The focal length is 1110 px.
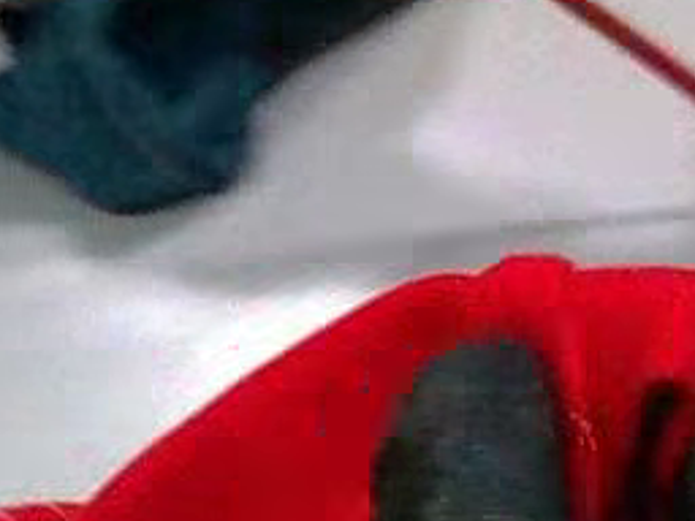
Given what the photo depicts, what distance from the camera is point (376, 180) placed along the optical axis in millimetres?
354

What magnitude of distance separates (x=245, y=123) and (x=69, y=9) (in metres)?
0.070

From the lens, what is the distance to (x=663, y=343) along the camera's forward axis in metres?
0.076

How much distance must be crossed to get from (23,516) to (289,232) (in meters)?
0.163

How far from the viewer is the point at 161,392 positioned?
0.327m

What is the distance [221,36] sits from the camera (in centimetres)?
39.6

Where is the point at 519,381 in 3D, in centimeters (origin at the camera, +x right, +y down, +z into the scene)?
(1.2, 0.9, 7.6)

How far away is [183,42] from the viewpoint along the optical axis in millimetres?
387

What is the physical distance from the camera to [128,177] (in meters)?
0.383

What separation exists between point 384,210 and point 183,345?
7.3cm

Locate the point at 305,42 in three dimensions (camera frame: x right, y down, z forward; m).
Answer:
(-0.015, -0.082, 0.427)

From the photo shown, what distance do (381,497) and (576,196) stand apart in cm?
25.2

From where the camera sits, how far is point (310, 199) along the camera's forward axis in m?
0.361

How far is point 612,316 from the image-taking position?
81 mm

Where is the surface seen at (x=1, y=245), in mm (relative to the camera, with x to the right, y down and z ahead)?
(-123, -5, 417)

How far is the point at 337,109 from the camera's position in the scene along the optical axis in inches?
15.33
